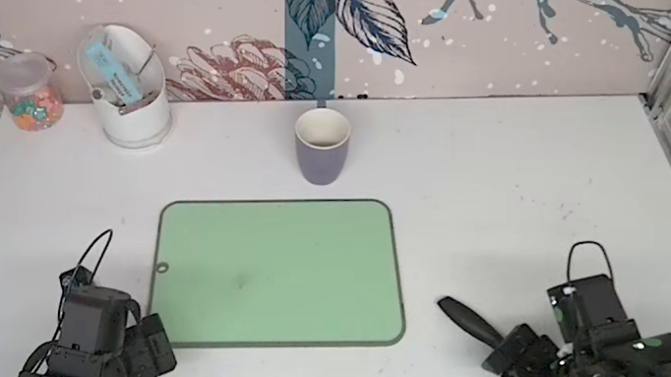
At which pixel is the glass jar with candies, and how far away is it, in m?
(31, 87), 1.141 m
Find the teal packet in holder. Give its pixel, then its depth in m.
(122, 82), 1.060 m
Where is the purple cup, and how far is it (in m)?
(323, 133), 1.124 m
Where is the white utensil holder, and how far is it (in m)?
(124, 71), 1.062 m
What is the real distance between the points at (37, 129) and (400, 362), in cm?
69.7
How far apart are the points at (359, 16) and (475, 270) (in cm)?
45.0
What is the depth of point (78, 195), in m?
1.104
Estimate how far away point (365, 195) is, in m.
1.110
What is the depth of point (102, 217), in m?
1.084
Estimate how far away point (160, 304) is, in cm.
97.6
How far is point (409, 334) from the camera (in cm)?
95.3
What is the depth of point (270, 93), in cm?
126.7
